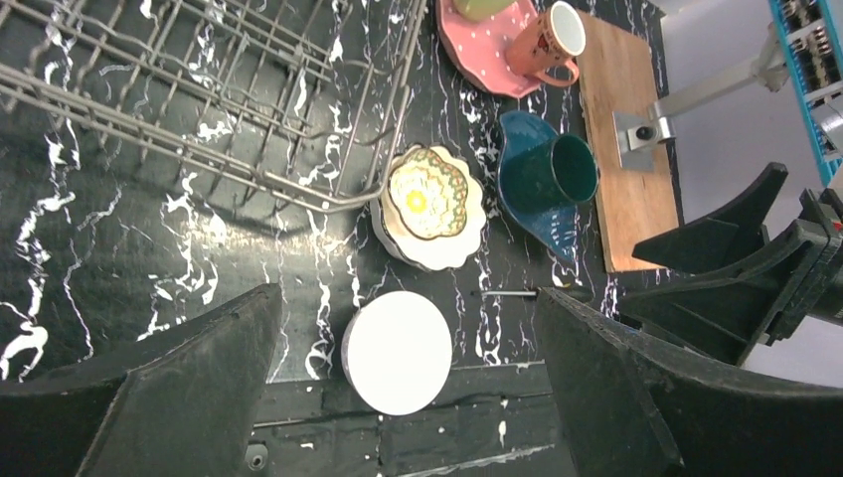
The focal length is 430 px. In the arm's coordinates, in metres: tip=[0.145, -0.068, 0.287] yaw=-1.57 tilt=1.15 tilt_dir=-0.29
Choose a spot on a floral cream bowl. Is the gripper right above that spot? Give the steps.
Floral cream bowl: pixel (428, 218)
Where the gripper would land: (241, 311)
Gap right in the image ~ 0.184 m
Gap up in the image ~ 0.105 m
Image right, in the arm's axes = (cos(yaw), sin(yaw)) = (cos(-1.57), sin(-1.57)) = (0.001, -1.000)
Image up, in the arm's axes = (-sin(yaw), cos(yaw)) = (1.000, 0.001)
Move = gap right * image right + gap up * image up = 0.184 * (0.001, -1.000) + 0.105 * (1.000, 0.001) = (0.105, -0.184) m
Target = tip + move = (0.145, -0.068) + (0.105, -0.184) = (0.250, -0.252) m
Distance to move = sqrt(0.105**2 + (-0.184)**2) = 0.212 m
Lined up (within 0.02 m)? 0.212 >= 0.02, so no
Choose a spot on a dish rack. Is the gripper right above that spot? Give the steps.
Dish rack: pixel (276, 45)
Where the gripper would land: (241, 311)
Gap right in the image ~ 0.012 m
Gap up in the image ~ 0.265 m
Image right, in the arm's axes = (cos(yaw), sin(yaw)) = (cos(-1.57), sin(-1.57)) = (0.001, -1.000)
Image up, in the arm's axes = (-sin(yaw), cos(yaw)) = (1.000, 0.001)
Move = gap right * image right + gap up * image up = 0.012 * (0.001, -1.000) + 0.265 * (1.000, 0.001) = (0.265, -0.012) m
Target = tip + move = (0.145, -0.068) + (0.265, -0.012) = (0.410, -0.080) m
Distance to move = sqrt(0.265**2 + (-0.012)**2) = 0.265 m
Lined up (within 0.02 m)? 0.265 >= 0.02, so no
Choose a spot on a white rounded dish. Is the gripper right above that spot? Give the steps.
White rounded dish: pixel (396, 338)
Where the gripper would land: (241, 311)
Gap right in the image ~ 0.127 m
Gap up in the image ~ -0.023 m
Image right, in the arm's axes = (cos(yaw), sin(yaw)) = (cos(-1.57), sin(-1.57)) = (0.001, -1.000)
Image up, in the arm's axes = (-sin(yaw), cos(yaw)) = (1.000, 0.001)
Move = gap right * image right + gap up * image up = 0.127 * (0.001, -1.000) + (-0.023) * (1.000, 0.001) = (-0.023, -0.127) m
Target = tip + move = (0.145, -0.068) + (-0.023, -0.127) = (0.122, -0.195) m
Distance to move = sqrt((-0.023)**2 + (-0.127)**2) = 0.129 m
Lined up (within 0.02 m)? 0.129 >= 0.02, so no
